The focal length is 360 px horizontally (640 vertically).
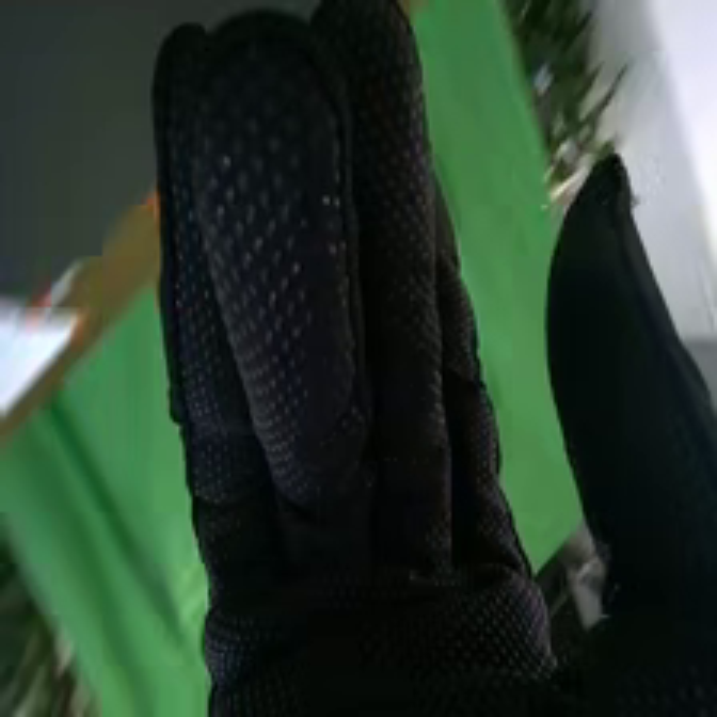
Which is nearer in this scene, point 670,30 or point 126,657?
point 126,657

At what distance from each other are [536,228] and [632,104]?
1860 mm

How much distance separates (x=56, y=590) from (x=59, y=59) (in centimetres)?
145.3

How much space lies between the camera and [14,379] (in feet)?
1.071

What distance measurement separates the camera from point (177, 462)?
126.6 cm

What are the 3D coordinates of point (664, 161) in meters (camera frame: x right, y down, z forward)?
(2.028, -0.736, 2.407)

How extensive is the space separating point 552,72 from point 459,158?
1.733 metres

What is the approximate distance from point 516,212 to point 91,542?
160.3 cm

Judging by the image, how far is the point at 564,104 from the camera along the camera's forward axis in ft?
8.188

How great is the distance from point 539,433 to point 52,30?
4.570ft

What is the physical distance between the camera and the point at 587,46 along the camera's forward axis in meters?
2.532

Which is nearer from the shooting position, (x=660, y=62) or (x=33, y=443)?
(x=33, y=443)

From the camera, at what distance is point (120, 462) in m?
1.246

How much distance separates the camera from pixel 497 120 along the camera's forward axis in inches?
48.84

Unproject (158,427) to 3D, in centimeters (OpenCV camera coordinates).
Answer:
(-71.2, 14.0, 125.7)

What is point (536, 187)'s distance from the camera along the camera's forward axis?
4.117 ft

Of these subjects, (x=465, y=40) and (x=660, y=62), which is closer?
(x=465, y=40)

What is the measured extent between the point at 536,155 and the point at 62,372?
1331 mm

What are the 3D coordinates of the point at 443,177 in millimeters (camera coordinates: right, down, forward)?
(279, -345, 1240)

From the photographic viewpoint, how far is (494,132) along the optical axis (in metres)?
1.241

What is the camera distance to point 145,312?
4.065 feet
